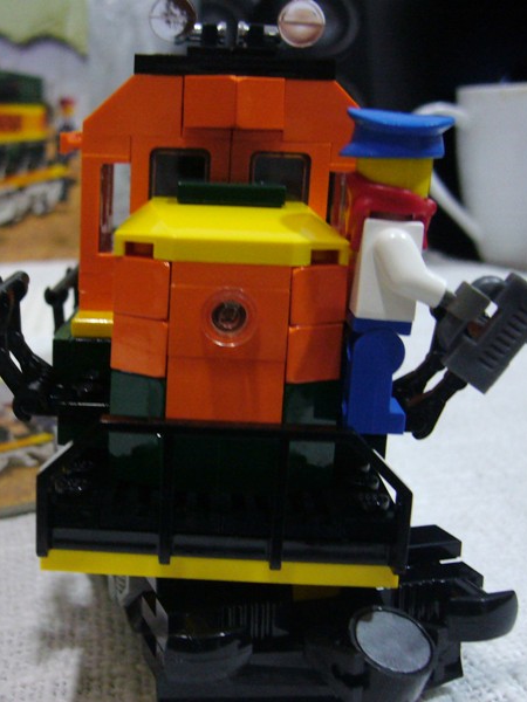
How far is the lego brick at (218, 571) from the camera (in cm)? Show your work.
Edge pixels: (38, 560), (398, 578)
Physical size ≈ 5.0 cm
Size in the image = √((398 - 38)² + (578 - 560)²) = 360 px
Focal length ≈ 950 px
Depth = focal length × physical size / size in the image = 950 × 5.0 / 360 = 13.2 cm
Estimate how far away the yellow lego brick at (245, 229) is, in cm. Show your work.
Edge pixels: (113, 238), (348, 243)
Physical size ≈ 3.5 cm
Size in the image = √((348 - 113)² + (243 - 238)²) = 235 px
Depth = focal length × physical size / size in the image = 950 × 3.5 / 235 = 14.1 cm
